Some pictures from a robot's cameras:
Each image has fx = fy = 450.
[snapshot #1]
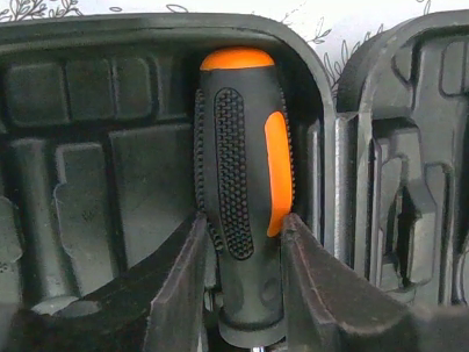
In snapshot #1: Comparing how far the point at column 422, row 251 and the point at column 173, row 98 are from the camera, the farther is the point at column 422, row 251.
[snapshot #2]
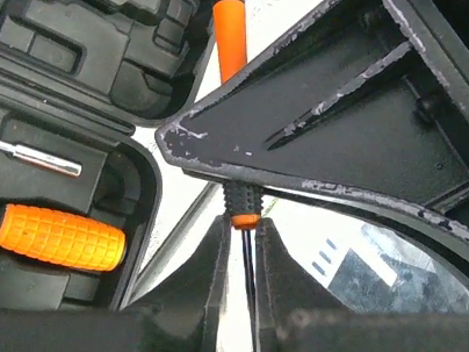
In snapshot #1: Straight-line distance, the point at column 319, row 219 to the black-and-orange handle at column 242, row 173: three centimetres.
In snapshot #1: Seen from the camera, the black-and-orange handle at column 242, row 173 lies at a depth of thirteen centimetres.
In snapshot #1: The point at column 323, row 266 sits ten centimetres from the camera.
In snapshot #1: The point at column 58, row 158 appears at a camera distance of thirteen centimetres.
